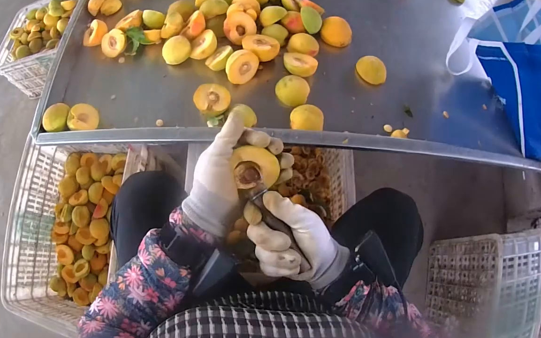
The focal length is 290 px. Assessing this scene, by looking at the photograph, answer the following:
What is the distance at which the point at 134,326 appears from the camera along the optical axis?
0.912 ft

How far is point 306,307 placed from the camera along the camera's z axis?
40.6 centimetres

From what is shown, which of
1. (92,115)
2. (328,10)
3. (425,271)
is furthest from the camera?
(425,271)

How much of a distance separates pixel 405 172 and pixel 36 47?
1.422 metres

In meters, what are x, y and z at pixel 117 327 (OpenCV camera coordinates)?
(-0.173, 0.189, 0.269)

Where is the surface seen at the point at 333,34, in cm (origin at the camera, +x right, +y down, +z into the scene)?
(13.7, -26.8, 53.0)

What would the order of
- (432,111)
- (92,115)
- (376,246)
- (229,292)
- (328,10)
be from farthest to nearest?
(328,10) → (432,111) → (92,115) → (229,292) → (376,246)

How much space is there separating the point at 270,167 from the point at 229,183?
0.169 feet

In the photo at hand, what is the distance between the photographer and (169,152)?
611 mm

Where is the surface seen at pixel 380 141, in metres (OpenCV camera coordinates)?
(0.177, -0.045, 0.438)

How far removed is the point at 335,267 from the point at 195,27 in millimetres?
477

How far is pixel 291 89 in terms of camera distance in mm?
482

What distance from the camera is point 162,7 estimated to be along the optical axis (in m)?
0.565

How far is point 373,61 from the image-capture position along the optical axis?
0.505m

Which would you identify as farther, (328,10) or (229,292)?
(328,10)

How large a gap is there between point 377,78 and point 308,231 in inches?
13.93

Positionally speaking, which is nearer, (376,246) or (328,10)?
(376,246)

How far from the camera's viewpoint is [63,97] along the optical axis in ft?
1.603

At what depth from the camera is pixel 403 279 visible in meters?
0.437

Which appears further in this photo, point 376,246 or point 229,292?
point 229,292

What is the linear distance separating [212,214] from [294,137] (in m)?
0.183

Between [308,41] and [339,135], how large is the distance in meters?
0.211

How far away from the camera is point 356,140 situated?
436 millimetres
